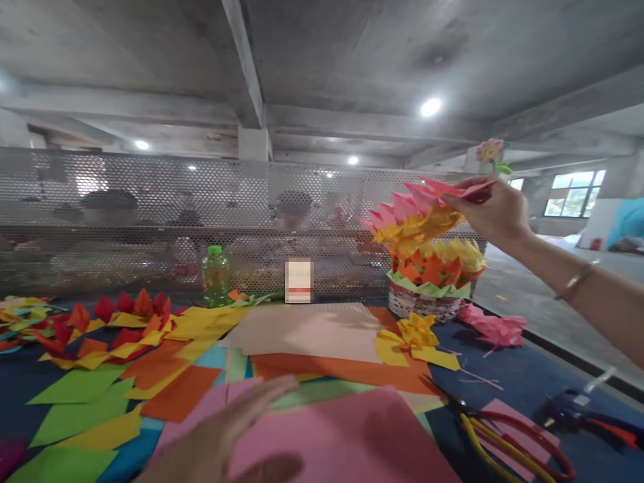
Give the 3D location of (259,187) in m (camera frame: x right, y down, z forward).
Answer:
(-1.235, -1.419, 4.414)

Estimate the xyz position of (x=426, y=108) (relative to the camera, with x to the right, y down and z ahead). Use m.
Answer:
(1.710, -2.911, 3.756)

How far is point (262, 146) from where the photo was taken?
4.002 m

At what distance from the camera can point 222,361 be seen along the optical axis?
38.1 centimetres

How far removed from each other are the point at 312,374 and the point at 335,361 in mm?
55

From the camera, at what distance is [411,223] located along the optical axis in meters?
0.373

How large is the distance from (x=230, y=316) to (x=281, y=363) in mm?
218

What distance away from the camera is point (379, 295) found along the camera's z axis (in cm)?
71.9

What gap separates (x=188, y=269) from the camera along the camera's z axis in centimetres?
75.5

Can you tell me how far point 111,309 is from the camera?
0.482 meters

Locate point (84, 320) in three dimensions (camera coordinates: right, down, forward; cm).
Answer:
(-48.1, 21.1, 44.5)

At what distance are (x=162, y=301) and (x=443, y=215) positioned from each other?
0.622m

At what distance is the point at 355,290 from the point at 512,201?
0.544 m

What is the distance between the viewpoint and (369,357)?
413 mm

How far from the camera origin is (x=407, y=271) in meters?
0.511

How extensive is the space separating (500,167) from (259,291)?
0.831m

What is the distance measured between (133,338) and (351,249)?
130.1cm

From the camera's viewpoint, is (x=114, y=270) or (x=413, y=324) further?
(x=114, y=270)

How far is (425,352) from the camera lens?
443mm
